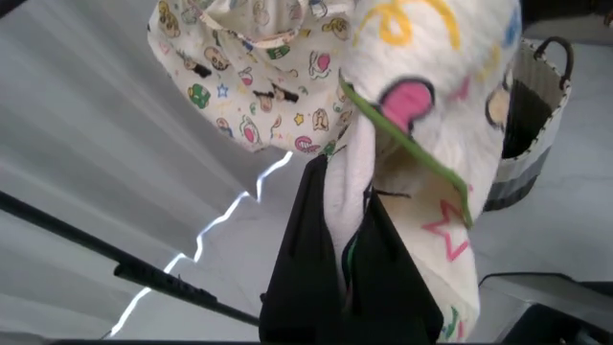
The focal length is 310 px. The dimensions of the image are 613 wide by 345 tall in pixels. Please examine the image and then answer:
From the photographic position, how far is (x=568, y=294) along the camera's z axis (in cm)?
67.2

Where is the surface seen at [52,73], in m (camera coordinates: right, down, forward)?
(-0.726, -0.290, 0.878)

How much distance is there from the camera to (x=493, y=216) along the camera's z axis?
1.066 meters

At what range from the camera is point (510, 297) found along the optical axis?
721mm

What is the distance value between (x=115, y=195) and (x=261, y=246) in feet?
2.040

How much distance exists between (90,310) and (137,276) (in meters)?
1.033

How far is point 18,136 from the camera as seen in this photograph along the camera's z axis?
0.905 m

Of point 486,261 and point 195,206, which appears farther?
point 195,206

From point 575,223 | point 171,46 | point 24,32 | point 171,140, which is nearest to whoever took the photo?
point 171,46

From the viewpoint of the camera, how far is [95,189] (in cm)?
112.0

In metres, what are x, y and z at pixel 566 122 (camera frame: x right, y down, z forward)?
(0.960, -0.193, 1.133)

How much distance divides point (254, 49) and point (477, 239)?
0.955m

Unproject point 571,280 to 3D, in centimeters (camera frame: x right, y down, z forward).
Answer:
(60.5, 24.1, 70.2)

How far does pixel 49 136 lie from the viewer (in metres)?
0.956

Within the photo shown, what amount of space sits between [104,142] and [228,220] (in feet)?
2.162

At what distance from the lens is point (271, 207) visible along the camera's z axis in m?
1.487

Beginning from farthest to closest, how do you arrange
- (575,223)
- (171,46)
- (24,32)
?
(575,223) → (24,32) → (171,46)

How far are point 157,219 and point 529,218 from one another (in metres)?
1.425

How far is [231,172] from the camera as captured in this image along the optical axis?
147.7 centimetres

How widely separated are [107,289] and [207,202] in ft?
1.860

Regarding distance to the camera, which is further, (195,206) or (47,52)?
(195,206)

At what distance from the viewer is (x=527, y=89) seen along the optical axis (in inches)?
36.07
